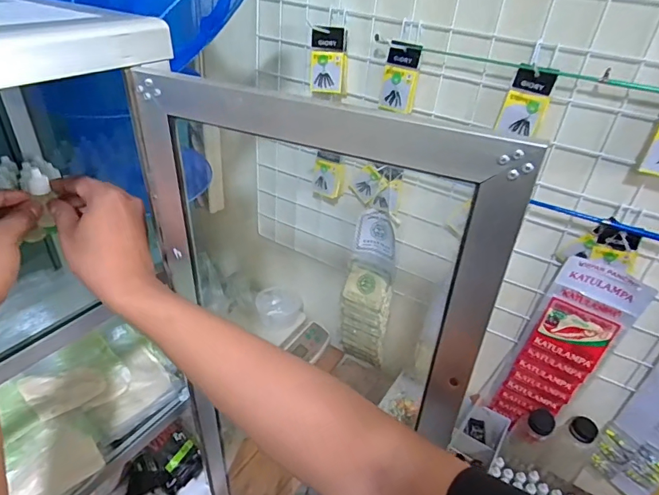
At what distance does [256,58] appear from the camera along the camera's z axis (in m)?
0.769

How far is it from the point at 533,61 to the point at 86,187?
1.738 ft

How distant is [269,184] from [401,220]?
28.5cm

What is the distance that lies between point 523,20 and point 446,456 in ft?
1.683

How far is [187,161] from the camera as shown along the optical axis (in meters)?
0.880

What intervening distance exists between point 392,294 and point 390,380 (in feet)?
0.774

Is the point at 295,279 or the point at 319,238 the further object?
the point at 295,279

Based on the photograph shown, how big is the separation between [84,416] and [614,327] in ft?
2.379

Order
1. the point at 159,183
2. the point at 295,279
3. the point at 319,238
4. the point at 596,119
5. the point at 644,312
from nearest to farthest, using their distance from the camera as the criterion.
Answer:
the point at 159,183 < the point at 596,119 < the point at 644,312 < the point at 319,238 < the point at 295,279

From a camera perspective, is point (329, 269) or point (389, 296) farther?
point (329, 269)

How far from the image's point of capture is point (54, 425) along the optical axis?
1.646ft

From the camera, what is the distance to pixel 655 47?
0.494m

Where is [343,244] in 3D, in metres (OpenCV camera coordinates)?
(0.028, -0.006, 0.854)

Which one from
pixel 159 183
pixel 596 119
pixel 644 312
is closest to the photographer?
pixel 159 183

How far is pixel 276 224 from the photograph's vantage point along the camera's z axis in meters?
0.928

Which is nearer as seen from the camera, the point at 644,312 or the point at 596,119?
the point at 596,119

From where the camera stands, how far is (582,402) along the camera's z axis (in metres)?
0.746

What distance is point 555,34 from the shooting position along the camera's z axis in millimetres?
579

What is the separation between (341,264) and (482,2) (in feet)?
1.642

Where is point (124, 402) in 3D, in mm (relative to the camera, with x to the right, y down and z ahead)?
(-254, 192, 547)

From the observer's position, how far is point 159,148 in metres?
0.357

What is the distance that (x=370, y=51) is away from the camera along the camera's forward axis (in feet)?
2.165

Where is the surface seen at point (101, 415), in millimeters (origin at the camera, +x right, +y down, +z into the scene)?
(-278, 204, 539)
